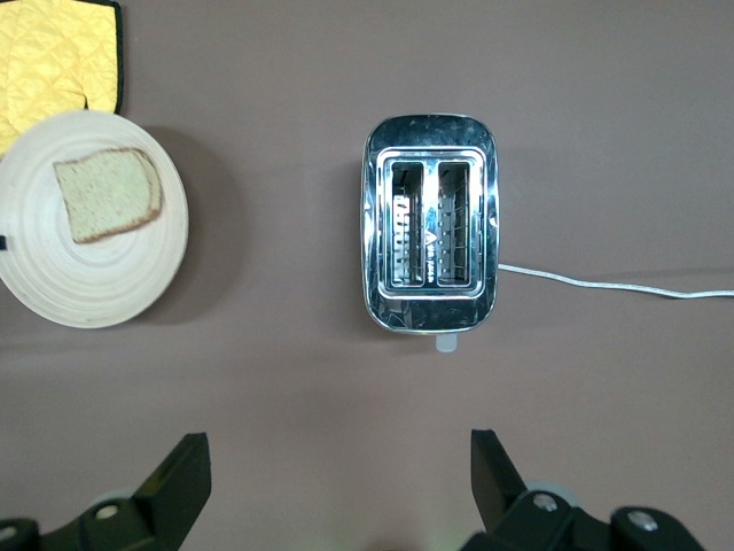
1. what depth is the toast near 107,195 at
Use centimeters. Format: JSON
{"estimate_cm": 65.0}
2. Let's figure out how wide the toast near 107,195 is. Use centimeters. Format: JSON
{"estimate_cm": 14.5}
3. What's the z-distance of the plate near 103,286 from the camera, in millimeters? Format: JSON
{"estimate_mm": 669}
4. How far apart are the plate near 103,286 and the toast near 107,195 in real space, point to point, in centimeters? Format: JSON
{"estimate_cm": 13.7}
